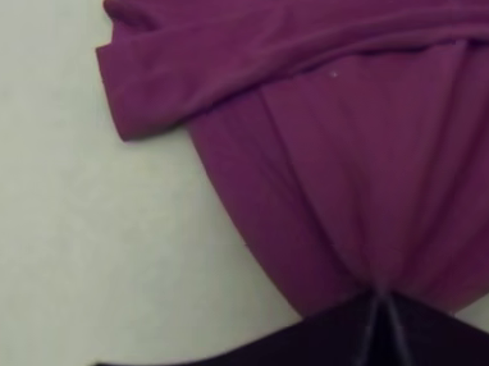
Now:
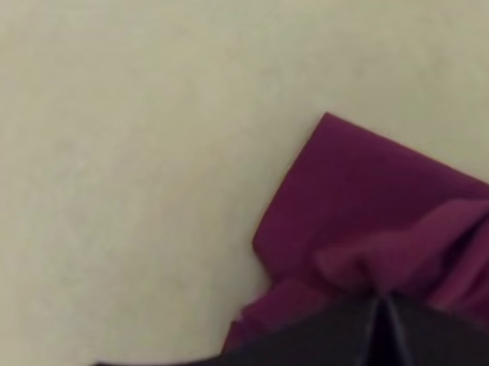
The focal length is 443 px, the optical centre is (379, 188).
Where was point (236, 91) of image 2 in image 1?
out of view
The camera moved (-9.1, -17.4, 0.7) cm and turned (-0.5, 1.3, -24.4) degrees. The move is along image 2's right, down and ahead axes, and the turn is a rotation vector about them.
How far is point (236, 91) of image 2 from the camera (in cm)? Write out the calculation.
Match in image 1: out of view, so can't triangulate
Estimated depth: about 19.5 cm
